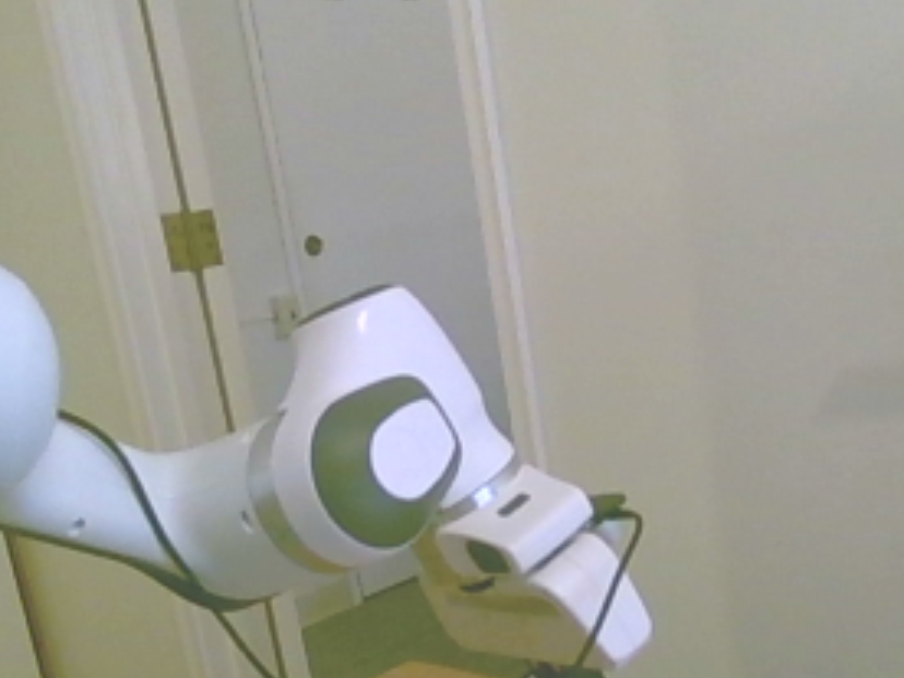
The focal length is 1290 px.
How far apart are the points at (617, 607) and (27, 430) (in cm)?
33.8
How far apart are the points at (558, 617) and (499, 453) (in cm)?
10.4
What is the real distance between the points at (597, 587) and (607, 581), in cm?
0.8
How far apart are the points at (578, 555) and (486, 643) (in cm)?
16.0
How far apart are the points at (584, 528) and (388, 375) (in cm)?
14.5
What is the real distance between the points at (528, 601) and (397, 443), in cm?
15.3
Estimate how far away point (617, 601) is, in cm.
74.7
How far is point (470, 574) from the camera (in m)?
0.77
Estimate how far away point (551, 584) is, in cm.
73.4
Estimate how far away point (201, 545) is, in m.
0.71
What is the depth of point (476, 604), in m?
0.85
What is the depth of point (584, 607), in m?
0.74
